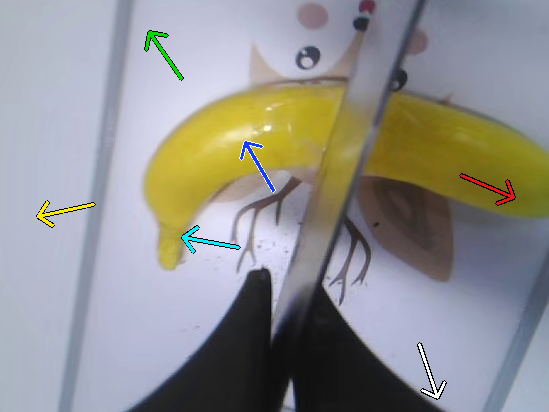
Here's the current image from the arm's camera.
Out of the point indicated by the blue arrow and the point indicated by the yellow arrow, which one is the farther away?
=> the point indicated by the yellow arrow
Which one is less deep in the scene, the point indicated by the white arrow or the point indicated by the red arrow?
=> the point indicated by the red arrow
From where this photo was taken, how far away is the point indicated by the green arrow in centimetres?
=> 21.3 cm
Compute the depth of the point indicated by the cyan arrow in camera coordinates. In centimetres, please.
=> 22.8 cm
